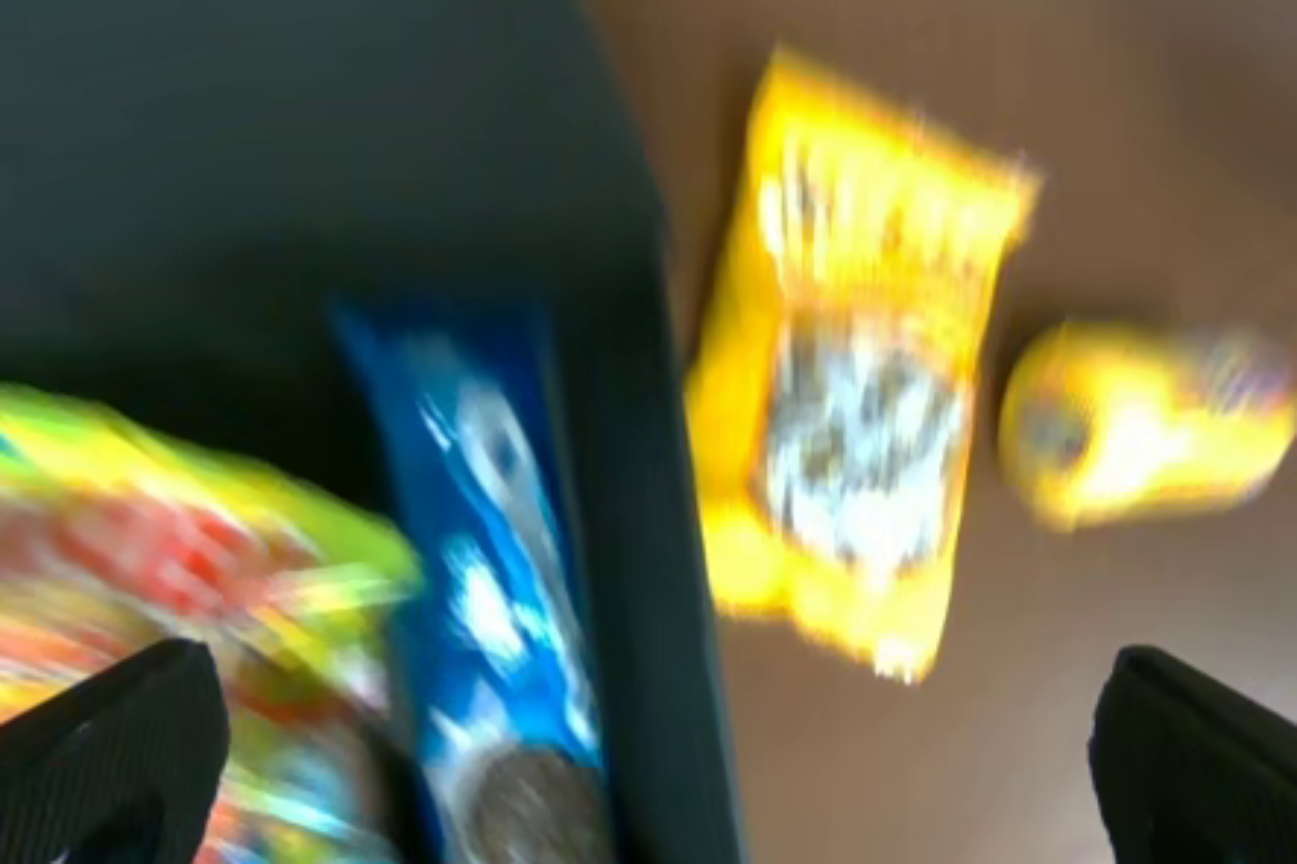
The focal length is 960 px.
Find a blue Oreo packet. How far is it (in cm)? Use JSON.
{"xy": [484, 634], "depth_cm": 22.5}
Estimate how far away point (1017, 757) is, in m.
0.336
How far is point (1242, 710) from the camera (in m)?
0.077
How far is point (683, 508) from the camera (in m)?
0.215
